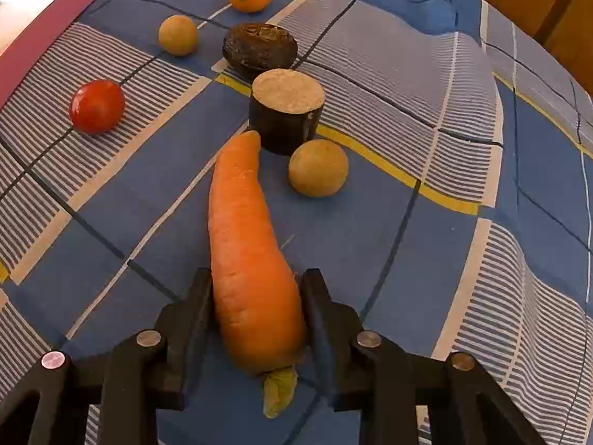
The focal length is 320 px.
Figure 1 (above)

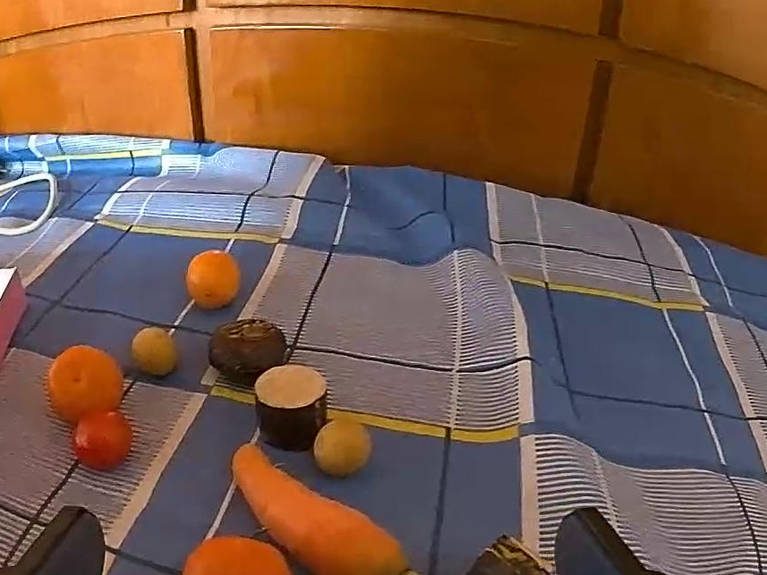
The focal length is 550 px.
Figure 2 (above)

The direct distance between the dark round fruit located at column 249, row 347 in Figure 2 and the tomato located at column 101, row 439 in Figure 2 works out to 94 mm.
